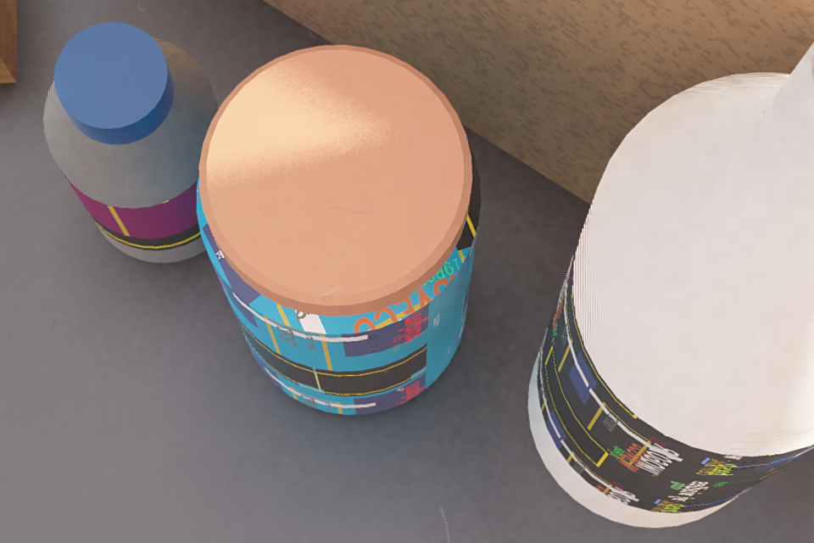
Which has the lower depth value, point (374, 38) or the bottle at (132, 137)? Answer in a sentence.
Looking at point (374, 38) and the bottle at (132, 137), the camera sits closer to the bottle at (132, 137).
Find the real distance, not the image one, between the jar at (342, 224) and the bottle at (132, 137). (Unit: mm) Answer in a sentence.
A straight line from the jar at (342, 224) to the bottle at (132, 137) would be 85 millimeters long.
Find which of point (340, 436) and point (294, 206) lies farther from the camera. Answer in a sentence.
Of point (340, 436) and point (294, 206), the more distant from the viewpoint is point (340, 436).
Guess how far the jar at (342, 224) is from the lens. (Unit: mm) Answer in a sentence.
The z-distance from the camera to the jar at (342, 224) is 393 millimeters.
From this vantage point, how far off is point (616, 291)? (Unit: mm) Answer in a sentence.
Point (616, 291) sits 335 millimeters from the camera.
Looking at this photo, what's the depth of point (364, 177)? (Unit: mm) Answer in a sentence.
The depth at point (364, 177) is 395 millimeters.
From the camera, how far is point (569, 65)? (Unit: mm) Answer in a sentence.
From where the picture was taken, point (569, 65) is about 451 millimeters away.
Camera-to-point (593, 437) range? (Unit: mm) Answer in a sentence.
Point (593, 437) is at a depth of 424 millimeters.
